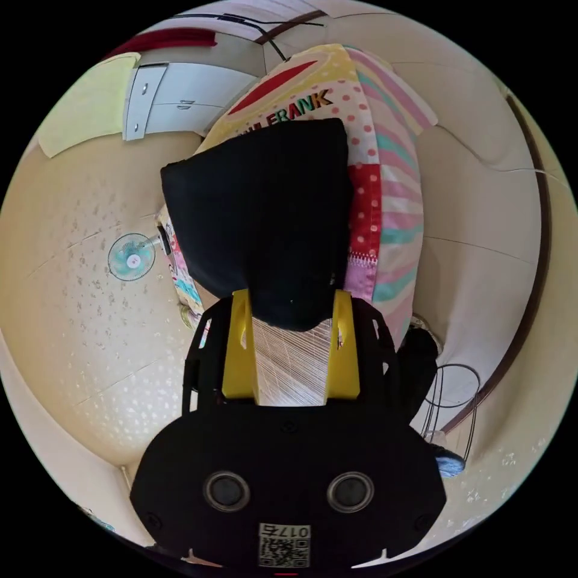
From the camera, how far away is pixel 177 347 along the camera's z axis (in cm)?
155.0

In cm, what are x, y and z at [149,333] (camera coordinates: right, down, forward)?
(-137.1, 36.6, 130.3)

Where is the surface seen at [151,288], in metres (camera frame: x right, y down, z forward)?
(-1.252, -0.075, 1.237)

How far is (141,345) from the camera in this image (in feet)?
4.113

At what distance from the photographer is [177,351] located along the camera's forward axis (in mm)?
1557

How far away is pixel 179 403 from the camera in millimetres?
1659

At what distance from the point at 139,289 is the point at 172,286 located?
323 millimetres

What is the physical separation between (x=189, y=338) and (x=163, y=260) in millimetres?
866

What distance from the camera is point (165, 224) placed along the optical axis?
0.866 meters

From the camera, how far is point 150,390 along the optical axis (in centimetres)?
136.5

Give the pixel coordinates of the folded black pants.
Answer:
(265, 217)

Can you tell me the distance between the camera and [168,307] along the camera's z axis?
1.400 m

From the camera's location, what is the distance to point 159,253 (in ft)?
3.955
